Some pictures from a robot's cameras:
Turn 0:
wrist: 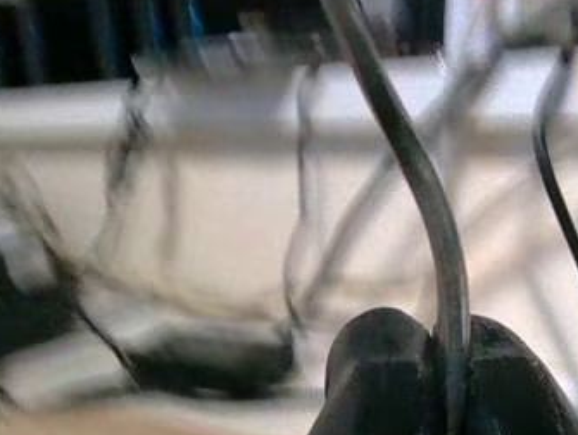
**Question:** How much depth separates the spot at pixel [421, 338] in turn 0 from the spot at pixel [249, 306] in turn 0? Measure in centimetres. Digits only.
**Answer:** 53.6

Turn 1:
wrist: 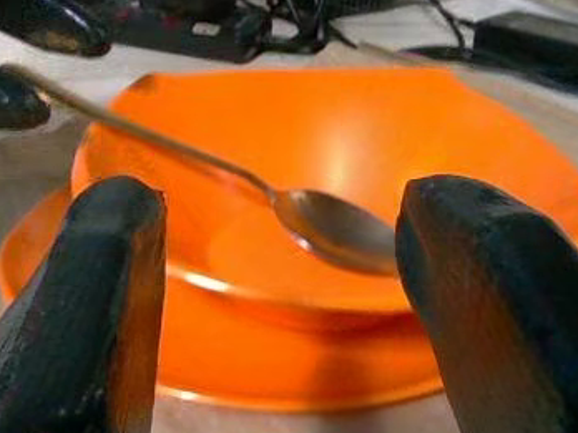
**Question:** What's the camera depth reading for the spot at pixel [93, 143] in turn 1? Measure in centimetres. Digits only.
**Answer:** 27.1

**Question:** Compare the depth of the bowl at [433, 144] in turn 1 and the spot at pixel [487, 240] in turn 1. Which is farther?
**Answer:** bowl at [433, 144] in turn 1

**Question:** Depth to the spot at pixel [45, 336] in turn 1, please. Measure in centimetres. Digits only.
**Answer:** 6.3

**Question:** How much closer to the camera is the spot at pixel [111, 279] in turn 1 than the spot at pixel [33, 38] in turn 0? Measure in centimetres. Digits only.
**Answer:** 75.0

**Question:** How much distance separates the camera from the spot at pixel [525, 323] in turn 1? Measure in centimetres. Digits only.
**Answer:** 6.9

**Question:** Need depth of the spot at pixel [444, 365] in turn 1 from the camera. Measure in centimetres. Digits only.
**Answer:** 9.3

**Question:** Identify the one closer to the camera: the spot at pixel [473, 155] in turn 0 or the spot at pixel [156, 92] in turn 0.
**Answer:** spot at pixel [473, 155] in turn 0

